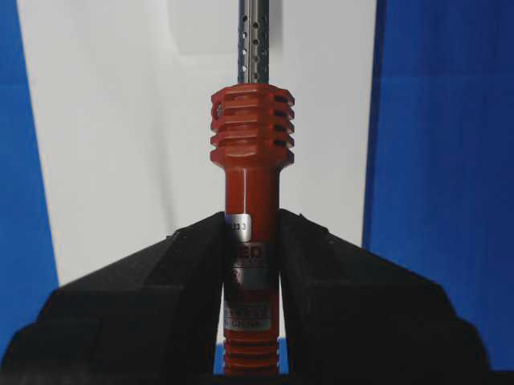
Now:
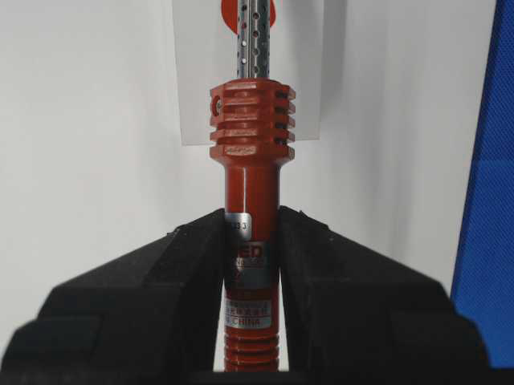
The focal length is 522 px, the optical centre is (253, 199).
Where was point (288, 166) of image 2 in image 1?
hidden
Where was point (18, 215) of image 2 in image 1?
[67, 115]
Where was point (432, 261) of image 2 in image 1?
[353, 150]
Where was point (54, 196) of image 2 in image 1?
[91, 101]
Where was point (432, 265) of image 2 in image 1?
[353, 154]
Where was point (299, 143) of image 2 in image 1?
hidden
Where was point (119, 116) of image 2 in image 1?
[136, 45]
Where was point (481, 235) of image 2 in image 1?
[386, 132]
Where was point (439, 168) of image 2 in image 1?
[352, 81]
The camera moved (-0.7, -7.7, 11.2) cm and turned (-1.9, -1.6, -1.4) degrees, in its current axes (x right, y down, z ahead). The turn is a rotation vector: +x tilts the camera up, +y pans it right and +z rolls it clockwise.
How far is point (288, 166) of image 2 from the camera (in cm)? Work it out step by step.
Match in image 1: hidden, so can't triangulate
Estimated depth ~ 23.8 cm
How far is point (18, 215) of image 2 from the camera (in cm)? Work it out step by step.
Match in image 1: (67, 115)
Lens distortion: small
Corrected for the turn = (67, 115) rotated by (1.9, 1.6, 1.4) degrees = (85, 94)
Shift in y = 94 - 215 = -121 px
Pixels from centre = 94 - 199 = -105 px
Depth = (focal length * move down - pixels from centre * move ahead) / shift = (522 * (-7.7) - (-105) * 11.2) / (-121) = (-4019.4 - (-1176)) / (-121) = -2843.4 / (-121) = 23.5 cm
